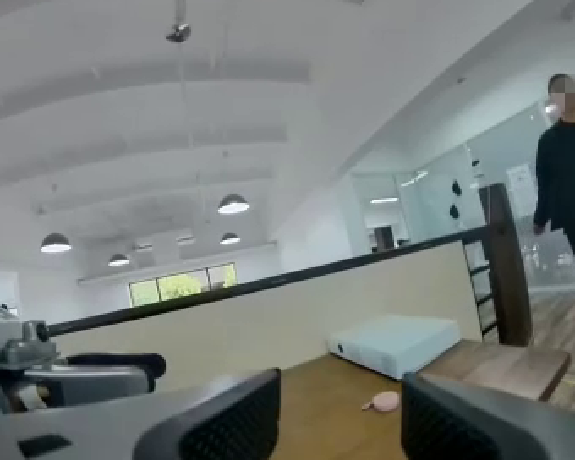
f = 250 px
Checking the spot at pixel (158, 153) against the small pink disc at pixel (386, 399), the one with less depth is the small pink disc at pixel (386, 399).
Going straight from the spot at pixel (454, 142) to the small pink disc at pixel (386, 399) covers 13.1 feet.
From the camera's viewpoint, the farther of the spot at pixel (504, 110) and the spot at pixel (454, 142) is the spot at pixel (454, 142).
